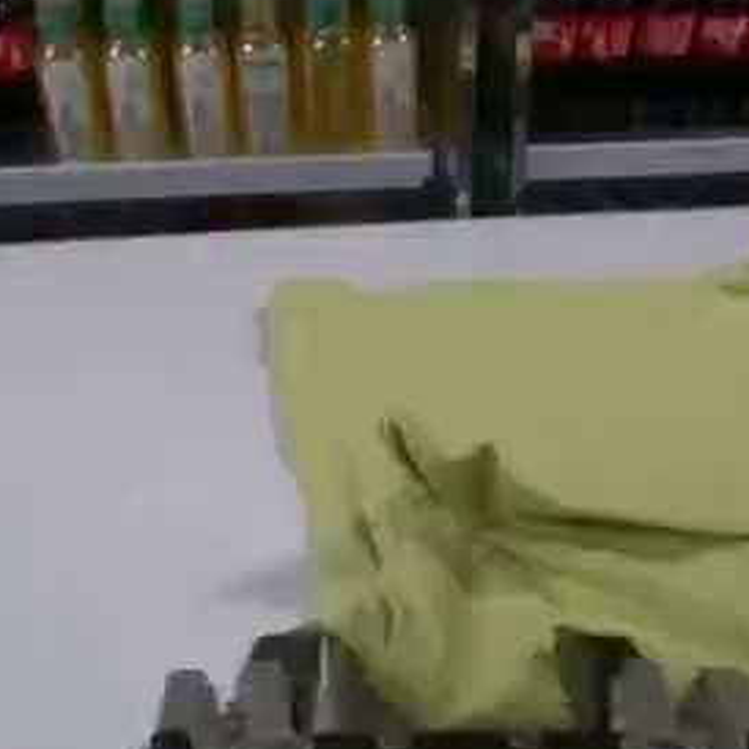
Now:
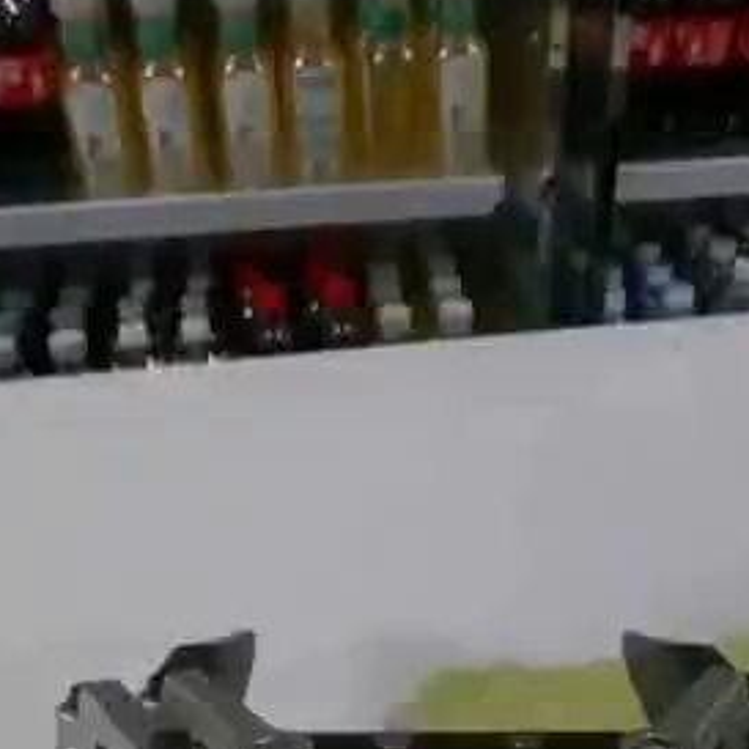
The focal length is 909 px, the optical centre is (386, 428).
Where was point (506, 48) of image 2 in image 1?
[431, 40]
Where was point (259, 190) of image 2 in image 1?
[212, 159]
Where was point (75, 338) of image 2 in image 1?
hidden
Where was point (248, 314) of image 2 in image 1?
hidden
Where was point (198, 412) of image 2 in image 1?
[118, 265]
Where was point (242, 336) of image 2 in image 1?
hidden
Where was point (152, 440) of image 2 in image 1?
[78, 279]
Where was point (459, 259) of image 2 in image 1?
hidden
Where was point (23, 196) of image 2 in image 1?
[0, 158]
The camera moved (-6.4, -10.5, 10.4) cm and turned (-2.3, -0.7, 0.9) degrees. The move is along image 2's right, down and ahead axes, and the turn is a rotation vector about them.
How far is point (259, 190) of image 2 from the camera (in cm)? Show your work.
In image 1: (212, 159)
Lens distortion: small
Corrected for the turn = (212, 159) rotated by (2.3, 0.7, -0.9) degrees = (217, 122)
Shift in y = 122 − 190 = -68 px
Pixels from centre = 122 − 428 = -306 px
Depth = (focal length × move down − pixels from centre × move ahead) / shift = (909 × (-10.5) − (-306) × 10.4) / (-68) = (-9544.5 − (-3182.4)) / (-68) = -6362.1 / (-68) = 93.6 cm
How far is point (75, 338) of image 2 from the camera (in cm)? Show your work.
In image 1: hidden, so can't triangulate
Estimated depth ≈ 98.8 cm
